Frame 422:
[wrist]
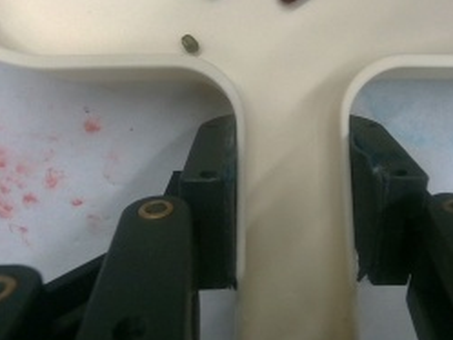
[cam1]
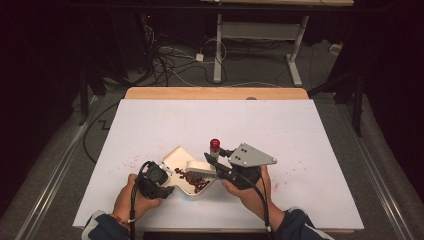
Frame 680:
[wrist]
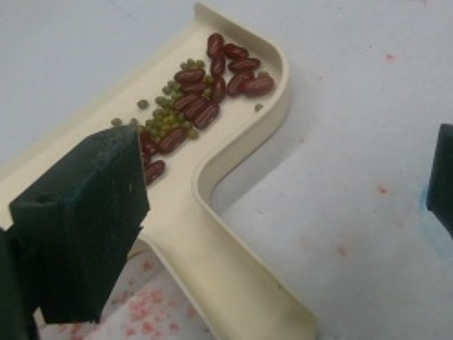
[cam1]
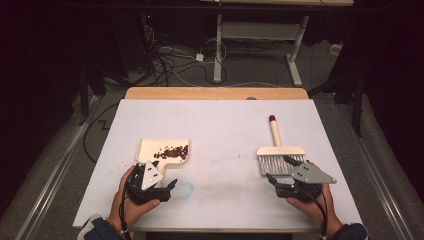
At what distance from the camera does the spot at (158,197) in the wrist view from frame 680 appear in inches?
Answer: About 7.1in
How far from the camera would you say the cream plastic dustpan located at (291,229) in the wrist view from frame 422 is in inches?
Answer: About 4.0in
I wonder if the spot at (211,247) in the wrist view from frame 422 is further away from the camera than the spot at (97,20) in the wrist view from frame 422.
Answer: No
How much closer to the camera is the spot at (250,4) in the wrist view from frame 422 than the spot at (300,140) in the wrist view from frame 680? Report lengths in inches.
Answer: 2.7in
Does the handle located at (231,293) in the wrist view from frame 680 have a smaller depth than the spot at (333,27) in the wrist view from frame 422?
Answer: No
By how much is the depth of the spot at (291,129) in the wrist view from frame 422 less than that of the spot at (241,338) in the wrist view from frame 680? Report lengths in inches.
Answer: 1.4in
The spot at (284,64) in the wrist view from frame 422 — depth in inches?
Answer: About 4.0in
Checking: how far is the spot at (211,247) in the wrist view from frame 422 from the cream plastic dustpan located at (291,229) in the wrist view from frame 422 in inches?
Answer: About 1.2in
